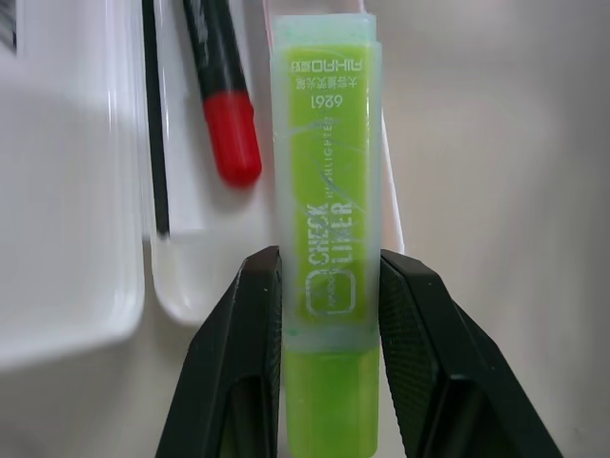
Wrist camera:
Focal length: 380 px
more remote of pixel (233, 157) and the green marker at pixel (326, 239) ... pixel (233, 157)
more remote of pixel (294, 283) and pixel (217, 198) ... pixel (217, 198)
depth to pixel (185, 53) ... 147 millimeters
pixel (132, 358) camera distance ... 132 millimeters
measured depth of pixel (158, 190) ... 139 millimeters
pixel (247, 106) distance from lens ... 140 millimeters
